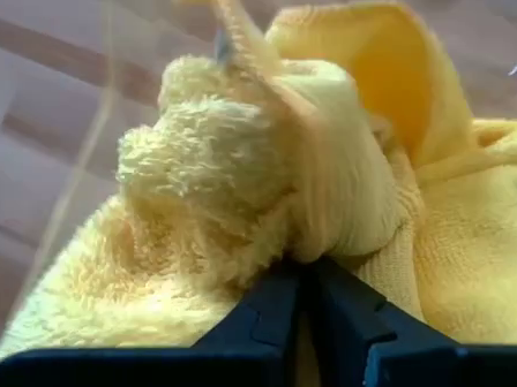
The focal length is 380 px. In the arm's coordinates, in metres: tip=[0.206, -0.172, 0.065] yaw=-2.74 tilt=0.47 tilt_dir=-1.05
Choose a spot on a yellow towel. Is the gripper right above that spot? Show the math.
Yellow towel: at (315, 153)
Going straight down, the gripper lands at: (300, 260)
Error right in the picture ≈ 0.001 m
Error up in the picture ≈ 0.028 m
Picture right, in the arm's axes = (cos(yaw), sin(yaw)) = (cos(-2.74), sin(-2.74)) = (-0.920, -0.391)
Picture up, in the arm's axes = (-sin(yaw), cos(yaw)) = (0.391, -0.920)
Move = error right * picture right + error up * picture up = 0.001 * (-0.920, -0.391) + 0.028 * (0.391, -0.920) = (0.010, -0.026) m
Target = tip + move = (0.206, -0.172) + (0.010, -0.026) = (0.216, -0.198) m
Length of the move = sqrt(0.010^2 + (-0.026)^2) = 0.028 m
Lined up (within 0.02 m)? 0.028 >= 0.02, so no
